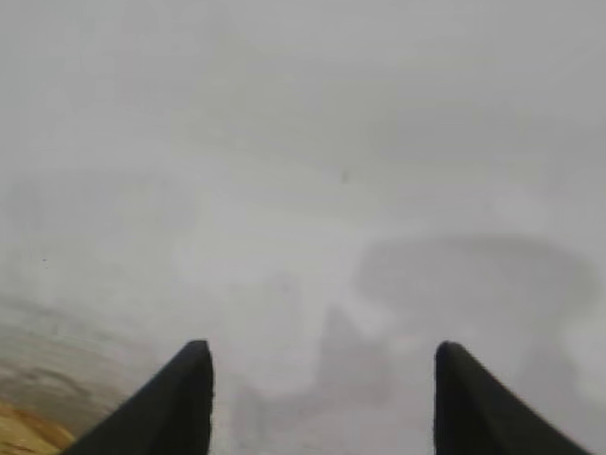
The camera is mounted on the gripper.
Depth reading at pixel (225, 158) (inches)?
10.0
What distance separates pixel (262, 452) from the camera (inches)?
8.9
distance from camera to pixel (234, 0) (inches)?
10.5
